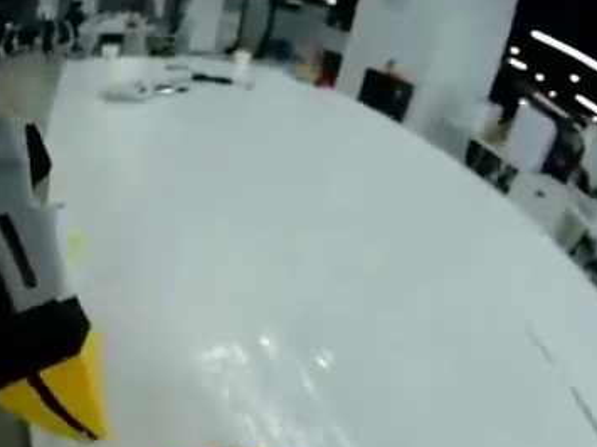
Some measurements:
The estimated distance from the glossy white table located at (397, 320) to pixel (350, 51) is 297.7 cm.
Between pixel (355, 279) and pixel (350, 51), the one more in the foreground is pixel (355, 279).
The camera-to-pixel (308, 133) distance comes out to 80.3 cm.
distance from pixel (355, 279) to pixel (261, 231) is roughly 12.1 cm
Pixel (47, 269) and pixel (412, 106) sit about 264.8 cm from each other.
